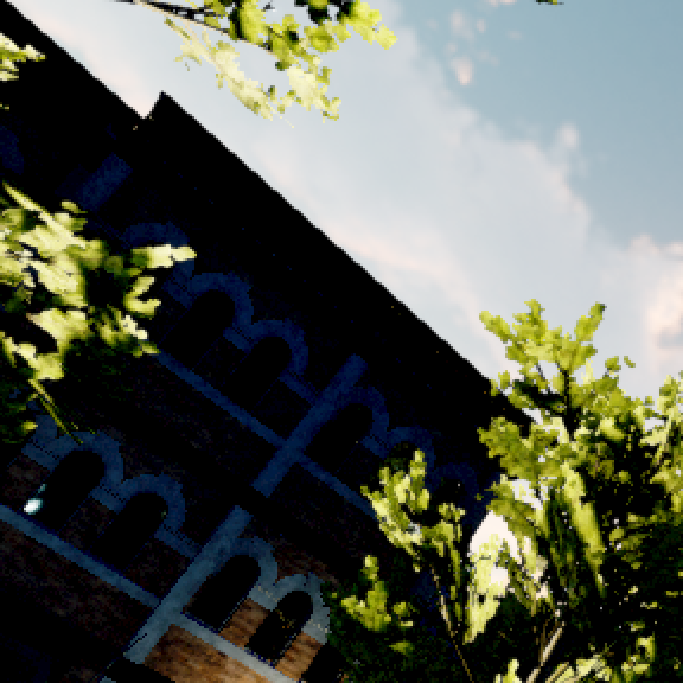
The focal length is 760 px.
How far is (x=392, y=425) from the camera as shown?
11.9 metres

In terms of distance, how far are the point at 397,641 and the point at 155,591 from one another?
4.12 m

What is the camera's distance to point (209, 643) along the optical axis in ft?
35.6

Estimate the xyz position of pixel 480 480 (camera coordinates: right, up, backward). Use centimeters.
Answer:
(229, -232, -1211)

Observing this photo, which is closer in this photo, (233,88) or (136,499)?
(233,88)

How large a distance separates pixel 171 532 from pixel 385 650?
4112mm

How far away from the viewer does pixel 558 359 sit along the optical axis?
23.6 feet

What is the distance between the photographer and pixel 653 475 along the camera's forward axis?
23.0 feet

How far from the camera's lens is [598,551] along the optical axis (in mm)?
6948

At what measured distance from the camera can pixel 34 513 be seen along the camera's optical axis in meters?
10.9

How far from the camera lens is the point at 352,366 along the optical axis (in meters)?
11.6

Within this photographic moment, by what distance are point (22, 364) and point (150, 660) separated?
541 centimetres

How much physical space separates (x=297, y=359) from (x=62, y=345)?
15.2 ft

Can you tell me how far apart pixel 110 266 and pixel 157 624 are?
18.8 ft

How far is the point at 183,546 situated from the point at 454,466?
13.8 feet

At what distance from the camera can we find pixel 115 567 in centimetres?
1100

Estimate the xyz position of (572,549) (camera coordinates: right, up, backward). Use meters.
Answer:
(2.43, -2.20, -7.49)

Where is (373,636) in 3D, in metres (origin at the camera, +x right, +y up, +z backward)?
(0.35, -3.30, -8.10)

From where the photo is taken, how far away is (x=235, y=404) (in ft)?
37.1
